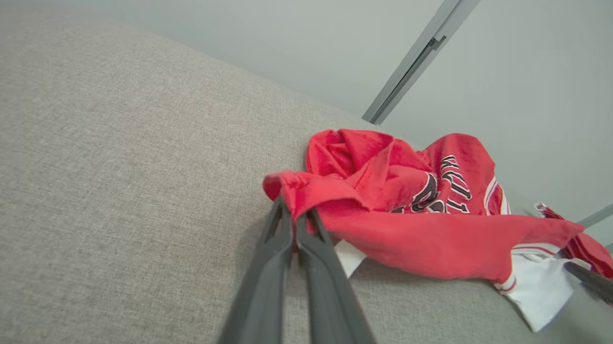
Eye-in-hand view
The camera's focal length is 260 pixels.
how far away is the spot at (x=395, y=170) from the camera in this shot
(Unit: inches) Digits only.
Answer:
9.0
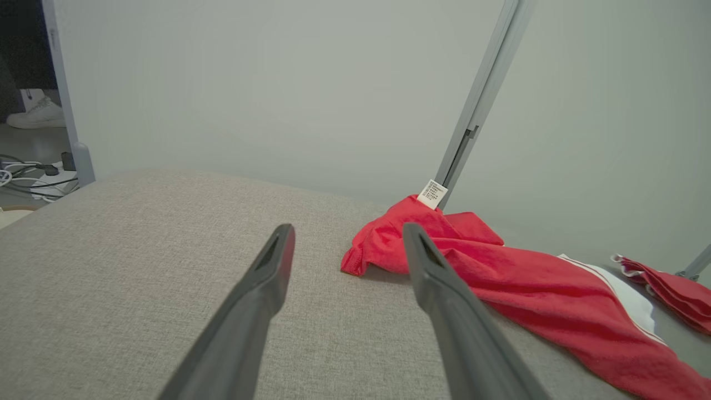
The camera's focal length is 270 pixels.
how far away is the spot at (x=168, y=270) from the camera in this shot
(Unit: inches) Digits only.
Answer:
9.5
